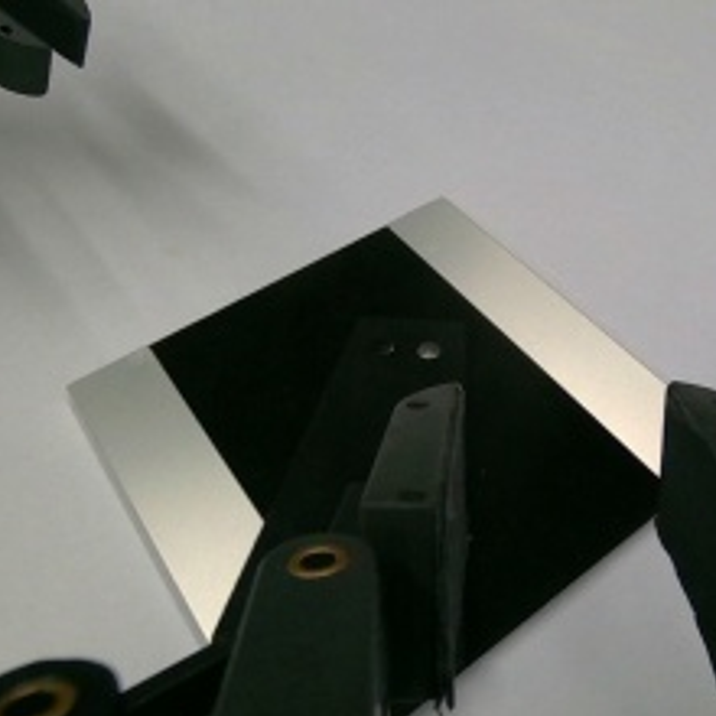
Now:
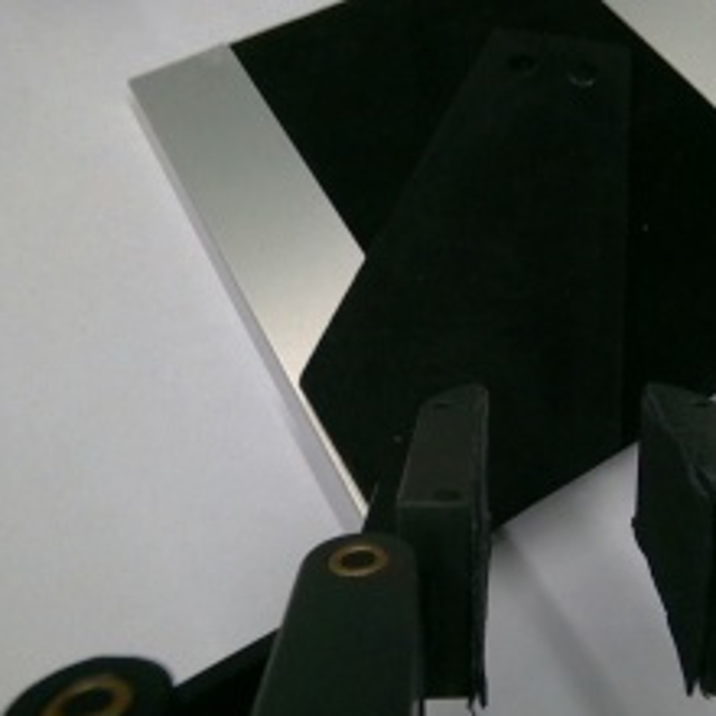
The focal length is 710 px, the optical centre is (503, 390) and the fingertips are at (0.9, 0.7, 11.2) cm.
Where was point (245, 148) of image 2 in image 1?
[164, 433]
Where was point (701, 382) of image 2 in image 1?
[530, 600]
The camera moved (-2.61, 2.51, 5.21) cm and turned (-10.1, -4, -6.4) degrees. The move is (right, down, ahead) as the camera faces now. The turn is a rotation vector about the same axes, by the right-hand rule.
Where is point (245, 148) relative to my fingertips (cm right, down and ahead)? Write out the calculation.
Match in image 1: (164, 433)
Lens distortion: small
With the camera's turn undone = (164, 433) rotated by (10.1, 4, 6.4) degrees = (224, 274)
Disparity in y = 274 - 148 = 126 px
Pixels from centre = 274 - 390 = -116 px
Depth = (focal length * move down - pixels from centre * move ahead) / disparity = (710 * 2.51 - (-116) * 5.21) / 126 = (1782.1 - (-604.36)) / 126 = 2386.46 / 126 = 18.9 cm
Right of the camera = (x - centre x) * depth / focal length = (245 - 503) * 18.9 / 710 = -6.9 cm
Down from the camera = (y - centre y) * depth / focal length = (148 - 390) * 18.9 / 710 = -6.4 cm
Offset = (right, down, depth) - fingertips = (-6.9, -6.4, 18.9) - (0.9, 0.7, 11.2) = (-7.8, -7.1, 7.7) cm
If I closed now, would that point be between the fingertips? no
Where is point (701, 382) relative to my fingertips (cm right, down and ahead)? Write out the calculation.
Match in image 1: (530, 600)
Lens distortion: small
With the camera's turn undone = (530, 600) rotated by (10.1, 4, 6.4) degrees = (562, 474)
Disparity in x = 562 - 701 = -139 px
Pixels from centre = 562 - 503 = 59 px
Depth = (focal length * move right - pixels from centre * move ahead) / disparity = (710 * (-2.61) - 59 * 5.21) / (-139) = (-1853.1 - 307.39) / (-139) = -2160.49 / (-139) = 15.5 cm
Right of the camera = (x - centre x) * depth / focal length = (701 - 503) * 15.5 / 710 = 4.3 cm
Down from the camera = (y - centre y) * depth / focal length = (382 - 390) * 15.5 / 710 = -0.2 cm
Offset = (right, down, depth) - fingertips = (4.3, -0.2, 15.5) - (0.9, 0.7, 11.2) = (3.4, -0.9, 4.3) cm
If I closed now, would that point be between the fingertips? no
